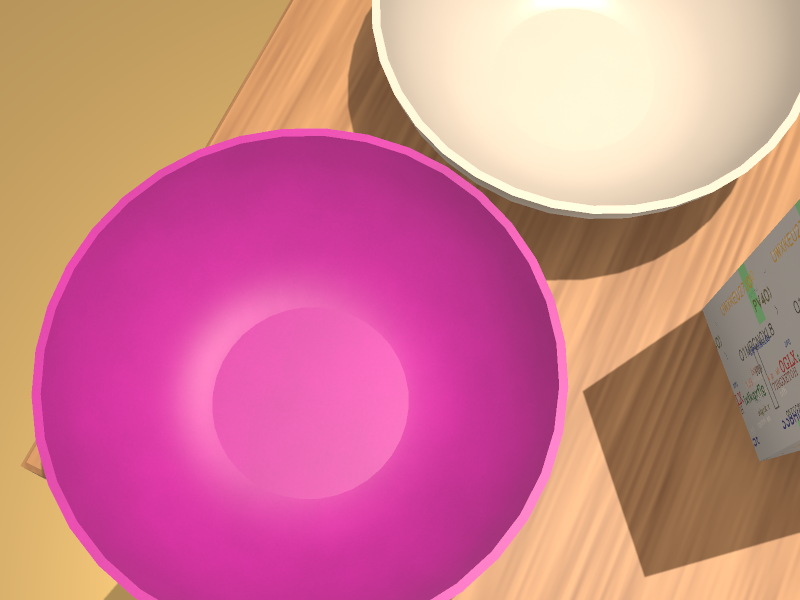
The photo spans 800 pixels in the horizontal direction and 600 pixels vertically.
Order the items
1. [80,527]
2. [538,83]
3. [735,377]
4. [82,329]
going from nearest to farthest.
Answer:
[80,527] → [82,329] → [735,377] → [538,83]

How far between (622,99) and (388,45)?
0.104m

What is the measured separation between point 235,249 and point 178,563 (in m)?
0.117

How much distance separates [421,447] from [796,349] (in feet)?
0.439

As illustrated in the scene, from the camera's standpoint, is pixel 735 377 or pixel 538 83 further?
pixel 538 83

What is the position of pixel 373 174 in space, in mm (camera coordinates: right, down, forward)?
(-10, -45, 397)

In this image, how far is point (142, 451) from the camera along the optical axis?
1.267ft

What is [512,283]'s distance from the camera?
384 millimetres

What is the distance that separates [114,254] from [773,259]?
222mm

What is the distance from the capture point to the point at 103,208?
132.1cm

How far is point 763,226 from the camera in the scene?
432mm

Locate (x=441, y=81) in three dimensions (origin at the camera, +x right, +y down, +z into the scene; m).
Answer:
(0.016, -0.087, 0.436)

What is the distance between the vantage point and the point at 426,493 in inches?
15.26

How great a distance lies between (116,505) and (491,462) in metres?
0.127

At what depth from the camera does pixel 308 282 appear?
417 millimetres

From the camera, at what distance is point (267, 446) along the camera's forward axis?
1.308 feet

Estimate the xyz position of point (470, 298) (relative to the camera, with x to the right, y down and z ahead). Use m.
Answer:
(0.026, -0.001, 0.399)

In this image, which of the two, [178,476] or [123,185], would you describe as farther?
[123,185]

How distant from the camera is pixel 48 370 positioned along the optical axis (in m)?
0.362

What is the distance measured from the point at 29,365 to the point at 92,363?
0.935 m

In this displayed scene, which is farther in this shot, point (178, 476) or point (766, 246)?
point (178, 476)

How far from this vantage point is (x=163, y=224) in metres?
0.393

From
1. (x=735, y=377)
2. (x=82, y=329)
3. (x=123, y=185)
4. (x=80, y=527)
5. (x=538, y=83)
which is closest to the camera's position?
(x=80, y=527)
